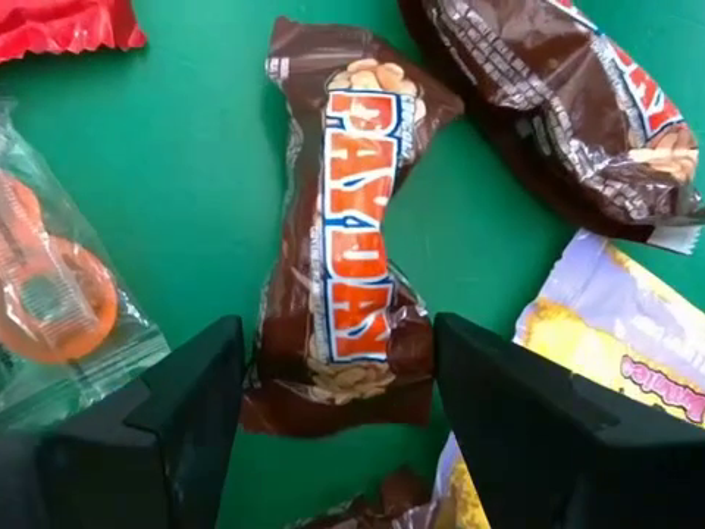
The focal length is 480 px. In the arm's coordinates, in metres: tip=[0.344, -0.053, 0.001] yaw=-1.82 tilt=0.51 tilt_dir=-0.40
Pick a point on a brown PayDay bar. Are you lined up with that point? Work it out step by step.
Brown PayDay bar: pixel (341, 376)
Going straight down, the gripper lands at: (336, 344)
Gap right in the picture ≈ 0.000 m
Gap up in the picture ≈ -0.006 m
Picture right, in the arm's axes = (cos(yaw), sin(yaw)) = (cos(-1.82), sin(-1.82)) = (-0.247, -0.969)
Picture up, in the arm's axes = (-sin(yaw), cos(yaw)) = (0.969, -0.247)
Move = gap right × picture right + gap up × picture up = 0.000 × (-0.247, -0.969) + (-0.006) × (0.969, -0.247) = (-0.006, 0.001) m
Target = tip + move = (0.344, -0.053) + (-0.006, 0.001) = (0.338, -0.052) m
Distance to move = √((-0.006)² + 0.001²) = 0.006 m
Lined up (within 0.02 m)? 0.006 < 0.02, so yes
